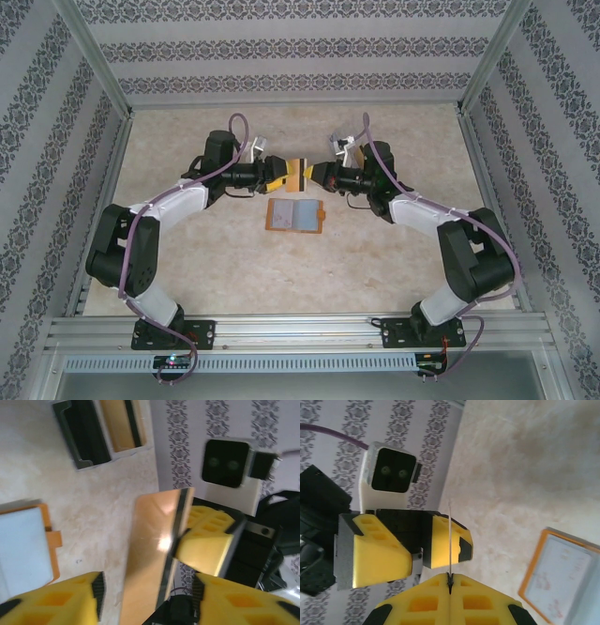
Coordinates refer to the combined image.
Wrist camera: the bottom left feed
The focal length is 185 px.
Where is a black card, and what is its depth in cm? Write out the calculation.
Position in the image: (86, 432)
Opposite edges: (64, 438), (100, 426)
Size in pixels = √((100 − 64)² + (438 − 426)²) = 38 px
Actual size ≈ 5.5 cm
Depth = focal length × actual size / size in pixels = 185 × 5.5 / 38 = 26.8 cm
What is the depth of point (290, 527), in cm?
20.5
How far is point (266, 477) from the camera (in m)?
0.161
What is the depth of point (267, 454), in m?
0.155
